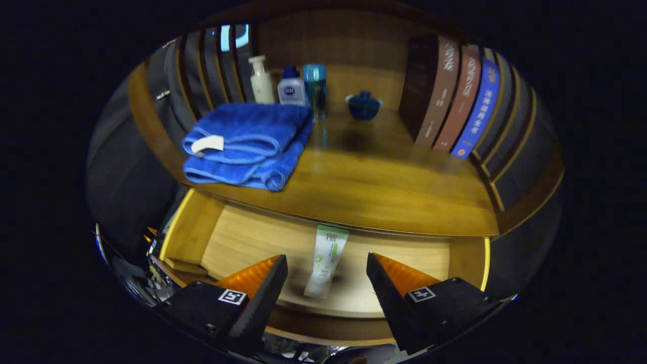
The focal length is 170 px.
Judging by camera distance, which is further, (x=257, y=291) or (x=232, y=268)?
(x=232, y=268)

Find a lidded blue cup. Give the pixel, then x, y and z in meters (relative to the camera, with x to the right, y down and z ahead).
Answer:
(363,105), at (0.070, -0.183, 0.274)

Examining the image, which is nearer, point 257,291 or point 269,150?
point 257,291

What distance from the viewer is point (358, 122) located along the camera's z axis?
30.7cm

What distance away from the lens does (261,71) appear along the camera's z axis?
0.758ft

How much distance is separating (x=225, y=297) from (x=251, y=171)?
0.164 meters

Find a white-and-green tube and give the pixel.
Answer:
[325, 260]

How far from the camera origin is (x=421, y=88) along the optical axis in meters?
0.203

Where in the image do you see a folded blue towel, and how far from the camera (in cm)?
(248, 144), 18.8 cm

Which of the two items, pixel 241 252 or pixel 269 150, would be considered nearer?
pixel 269 150

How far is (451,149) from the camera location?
0.242 m

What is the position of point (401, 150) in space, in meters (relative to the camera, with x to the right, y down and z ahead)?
(0.125, -0.074, 0.250)

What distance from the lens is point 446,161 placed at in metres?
0.235

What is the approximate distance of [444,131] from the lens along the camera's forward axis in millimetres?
219

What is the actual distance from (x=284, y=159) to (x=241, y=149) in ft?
0.192

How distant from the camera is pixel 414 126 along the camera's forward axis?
0.266 metres

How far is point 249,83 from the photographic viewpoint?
0.311 m

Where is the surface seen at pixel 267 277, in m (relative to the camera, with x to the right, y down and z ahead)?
(-0.041, 0.069, 0.092)

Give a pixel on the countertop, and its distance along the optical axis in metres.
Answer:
[384, 187], 0.203 metres

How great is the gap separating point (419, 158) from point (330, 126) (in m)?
0.176

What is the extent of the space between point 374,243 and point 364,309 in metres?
0.130

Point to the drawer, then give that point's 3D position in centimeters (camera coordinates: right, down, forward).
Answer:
(242, 242), at (-15.0, 11.1, 25.5)
